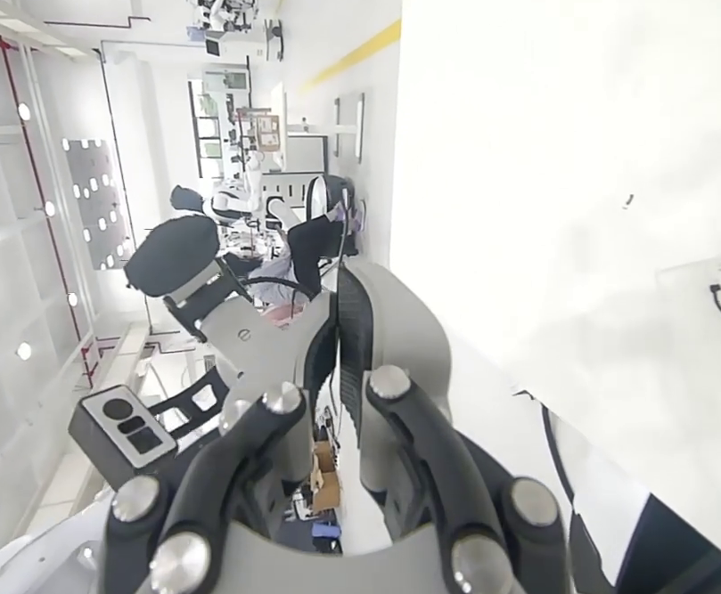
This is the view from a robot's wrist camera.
[request] Assess if the spot at (159, 517) is at a larger distance from the camera than the spot at (158, 366).
Options: Yes | No
[reply] No
[request] Ranking the spot at (428, 155) and the spot at (104, 109) by distance from the camera, which comes out farther?
Options: the spot at (428, 155) | the spot at (104, 109)
[reply] the spot at (104, 109)
[request] As seen in the photo, which lies farther from the camera: the spot at (266, 61) or the spot at (392, 418)?
Options: the spot at (266, 61) | the spot at (392, 418)
[reply] the spot at (266, 61)
[request] Compute the depth of the spot at (689, 234) in camera coordinates.
Options: 0.276m | 0.126m | 0.604m
[reply] 0.276m
